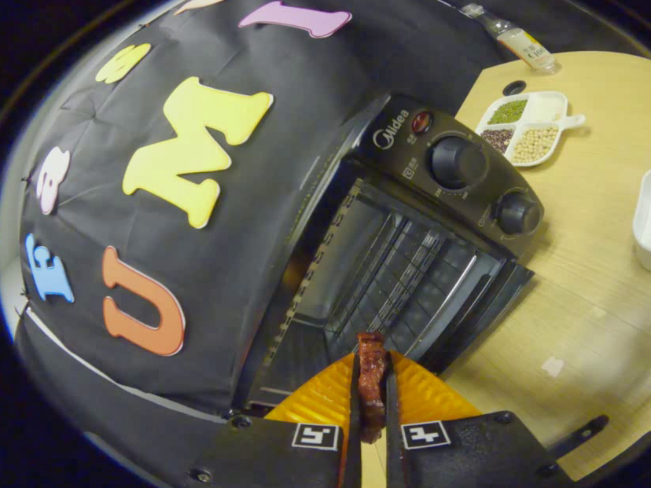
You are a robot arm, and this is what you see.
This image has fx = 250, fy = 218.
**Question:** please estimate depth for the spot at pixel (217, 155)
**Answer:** Around 0.484m.

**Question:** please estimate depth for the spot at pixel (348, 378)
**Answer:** Around 0.105m.

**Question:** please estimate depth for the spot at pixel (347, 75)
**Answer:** Around 0.450m.

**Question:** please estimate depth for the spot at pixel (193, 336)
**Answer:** Around 0.543m.

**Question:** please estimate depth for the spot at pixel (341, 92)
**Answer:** Around 0.463m.

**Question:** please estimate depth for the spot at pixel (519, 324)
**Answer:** Around 0.157m.

